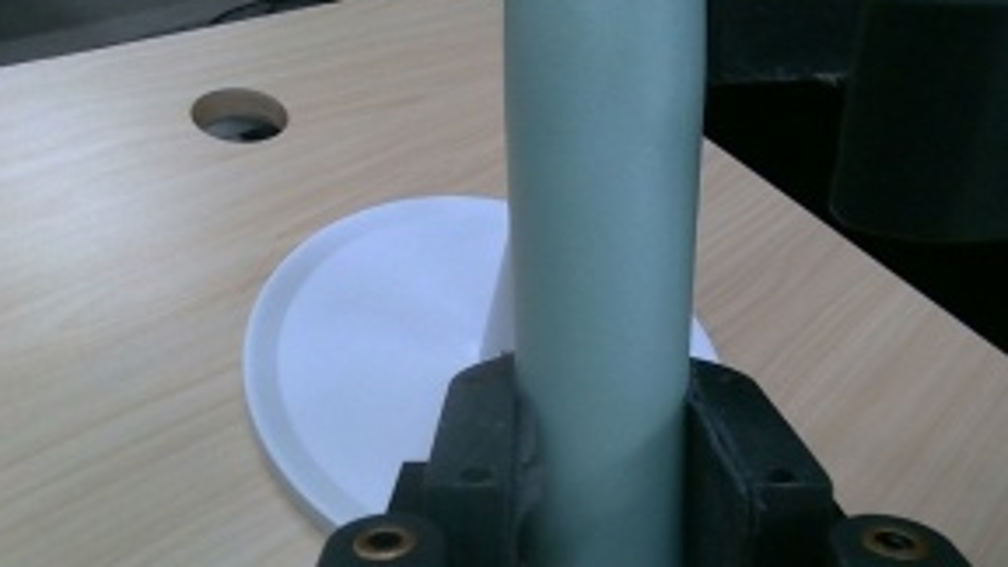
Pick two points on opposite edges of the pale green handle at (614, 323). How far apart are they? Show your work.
Real size ≈ 2.0 cm
Edges: (516, 323), (687, 323)
Size in pixels = 687 - 516 = 171 px
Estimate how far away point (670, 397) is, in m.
0.087
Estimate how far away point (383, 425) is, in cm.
29.2
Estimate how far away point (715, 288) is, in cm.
40.4
